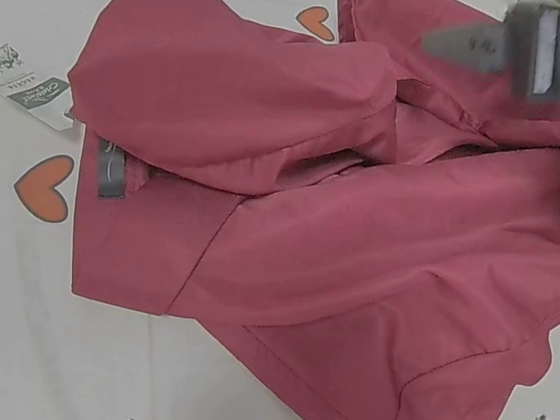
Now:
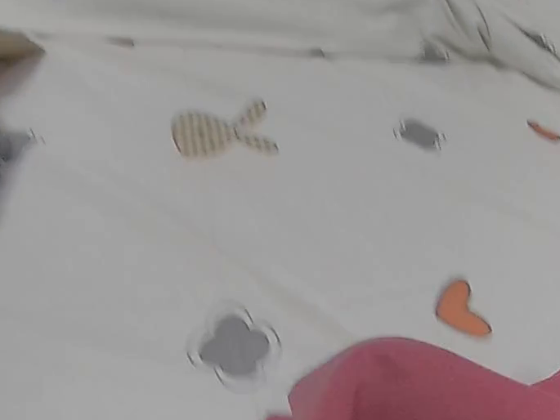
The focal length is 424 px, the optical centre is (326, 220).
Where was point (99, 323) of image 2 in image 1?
out of view
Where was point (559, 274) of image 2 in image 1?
hidden
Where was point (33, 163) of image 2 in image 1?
out of view
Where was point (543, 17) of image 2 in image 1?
out of view
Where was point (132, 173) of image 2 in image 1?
out of view
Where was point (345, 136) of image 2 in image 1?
out of view
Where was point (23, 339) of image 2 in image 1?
out of view
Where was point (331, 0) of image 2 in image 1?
out of view
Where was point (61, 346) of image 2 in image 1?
out of view
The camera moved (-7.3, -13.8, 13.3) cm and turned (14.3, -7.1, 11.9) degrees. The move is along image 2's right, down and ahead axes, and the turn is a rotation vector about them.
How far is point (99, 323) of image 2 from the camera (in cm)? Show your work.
Same point in image 1: out of view, so can't triangulate
Depth by eye ~ 20.9 cm
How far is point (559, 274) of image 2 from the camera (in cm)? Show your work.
Same point in image 1: hidden, so can't triangulate
Depth by eye ~ 28.7 cm
